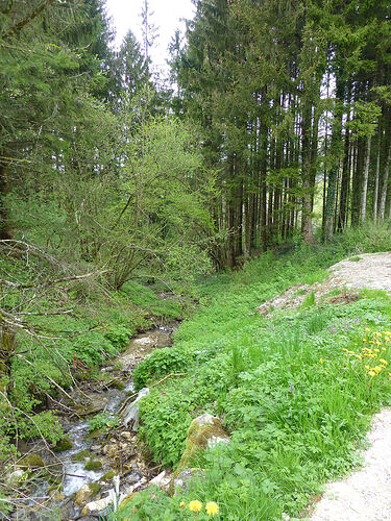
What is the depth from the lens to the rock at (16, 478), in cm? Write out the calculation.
Edge pixels: (6, 477), (24, 477)
Actual span across the line of sight: about 19.2 cm
Span in the image = 24 - 6 = 18 px
Focal length: about 270 px
Distance = focal length * actual span / span in the image = 270 * 19.2 / 18 = 288.0 cm
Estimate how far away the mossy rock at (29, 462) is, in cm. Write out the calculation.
Edge pixels: (18, 462), (44, 462)
Actual span across the line of sight: about 35.5 cm
Span in the image = 44 - 18 = 26 px
Distance = focal length * actual span / span in the image = 270 * 35.5 / 26 = 368.7 cm
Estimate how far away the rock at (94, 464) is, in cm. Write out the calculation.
Edge pixels: (84, 465), (101, 465)
Actual span across the line of sight: about 24.3 cm
Span in the image = 101 - 84 = 17 px
Distance = focal length * actual span / span in the image = 270 * 24.3 / 17 = 385.9 cm
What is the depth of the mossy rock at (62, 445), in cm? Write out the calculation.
Edge pixels: (54, 445), (72, 445)
Actual span across the line of sight: about 27.7 cm
Span in the image = 72 - 54 = 18 px
Distance = focal length * actual span / span in the image = 270 * 27.7 / 18 = 415.5 cm
